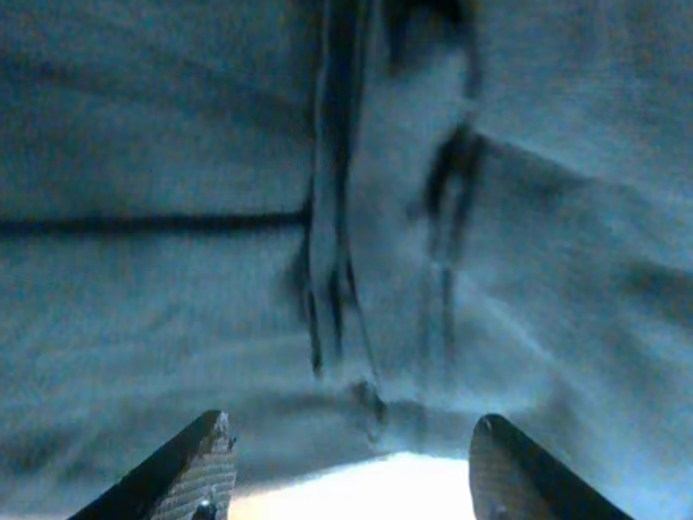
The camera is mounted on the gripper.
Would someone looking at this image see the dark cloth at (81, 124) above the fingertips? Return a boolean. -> True
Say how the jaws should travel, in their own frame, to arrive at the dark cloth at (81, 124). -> Left by 53 millimeters, up by 52 millimeters, forward by 29 millimeters
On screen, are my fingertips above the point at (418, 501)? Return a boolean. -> True
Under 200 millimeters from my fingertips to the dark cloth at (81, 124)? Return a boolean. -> True
